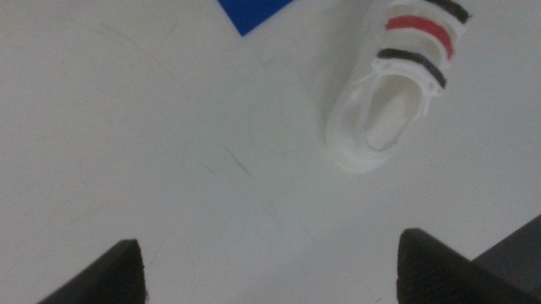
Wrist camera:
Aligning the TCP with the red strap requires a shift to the right.
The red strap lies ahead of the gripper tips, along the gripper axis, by 0.138 meters.
